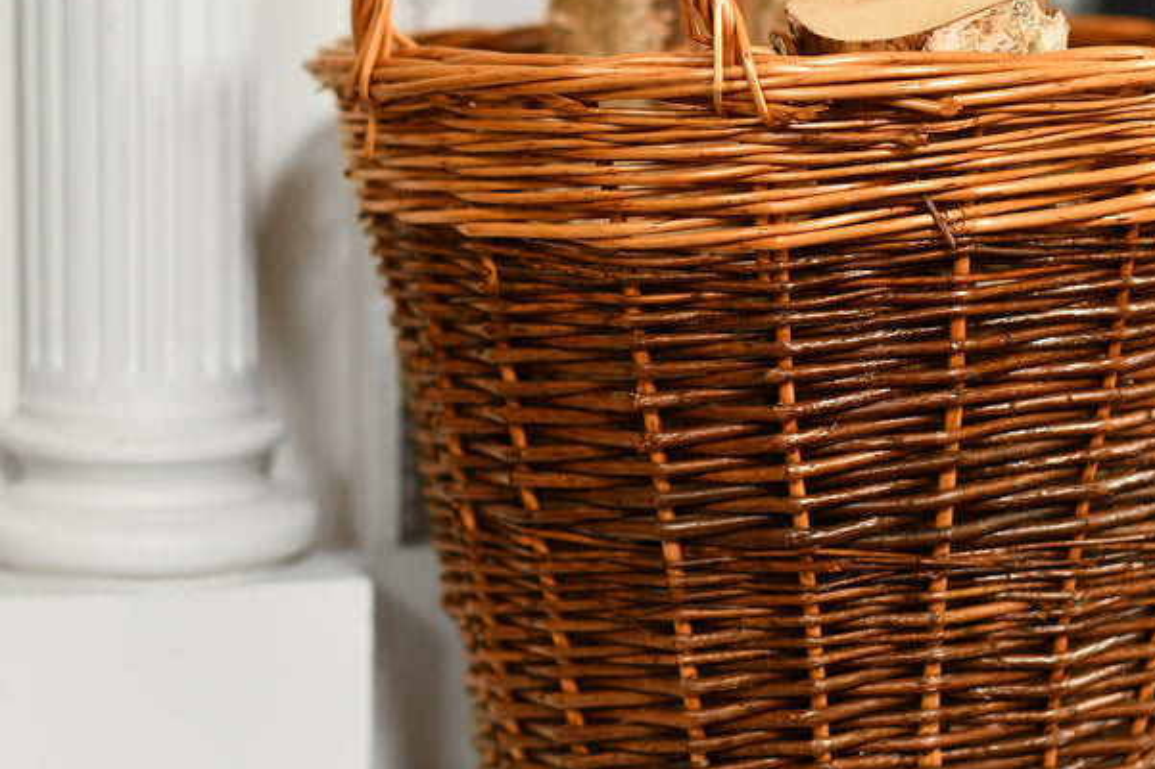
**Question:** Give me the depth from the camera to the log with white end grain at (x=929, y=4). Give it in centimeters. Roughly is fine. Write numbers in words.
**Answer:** one hundred seven centimetres

